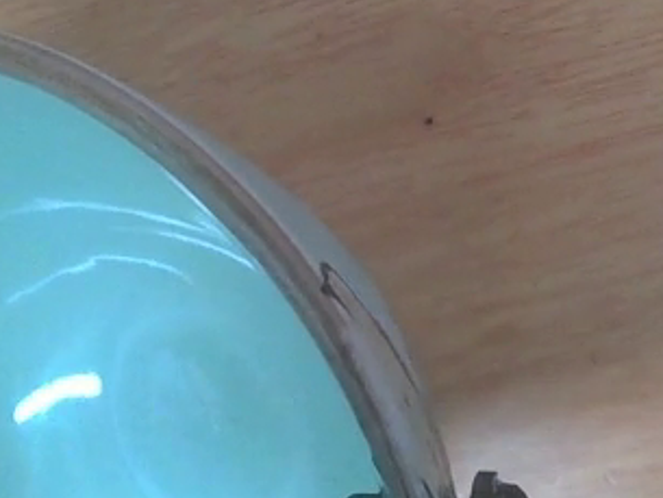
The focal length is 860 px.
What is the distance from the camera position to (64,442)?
0.143m

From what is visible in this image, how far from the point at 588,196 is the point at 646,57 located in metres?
0.026

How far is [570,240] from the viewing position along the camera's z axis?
0.149 meters

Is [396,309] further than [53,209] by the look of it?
Yes

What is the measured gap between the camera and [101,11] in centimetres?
16.3

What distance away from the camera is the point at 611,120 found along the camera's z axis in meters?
0.146

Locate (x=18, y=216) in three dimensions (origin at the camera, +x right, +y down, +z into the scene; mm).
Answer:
(-44, -5, 127)

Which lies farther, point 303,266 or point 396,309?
point 396,309

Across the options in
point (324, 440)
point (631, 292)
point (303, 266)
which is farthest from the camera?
point (631, 292)

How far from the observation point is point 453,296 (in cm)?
15.5

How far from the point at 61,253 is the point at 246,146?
0.136 feet

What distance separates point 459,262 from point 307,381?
0.139 feet

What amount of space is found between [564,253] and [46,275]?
8.6cm

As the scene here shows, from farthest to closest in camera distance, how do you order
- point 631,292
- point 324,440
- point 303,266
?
point 631,292 > point 324,440 > point 303,266

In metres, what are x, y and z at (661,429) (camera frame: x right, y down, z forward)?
(0.060, 0.033, 0.149)

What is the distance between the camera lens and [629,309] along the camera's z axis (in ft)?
0.487

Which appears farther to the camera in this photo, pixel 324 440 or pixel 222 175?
pixel 324 440

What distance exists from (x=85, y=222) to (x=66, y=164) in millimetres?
13

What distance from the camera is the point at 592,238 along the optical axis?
0.148 metres

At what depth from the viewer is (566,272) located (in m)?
0.150

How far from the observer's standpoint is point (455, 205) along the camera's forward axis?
153mm

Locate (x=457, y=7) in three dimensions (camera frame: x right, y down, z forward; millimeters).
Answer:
(22, -43, 149)

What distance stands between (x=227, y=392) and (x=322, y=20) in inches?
2.67
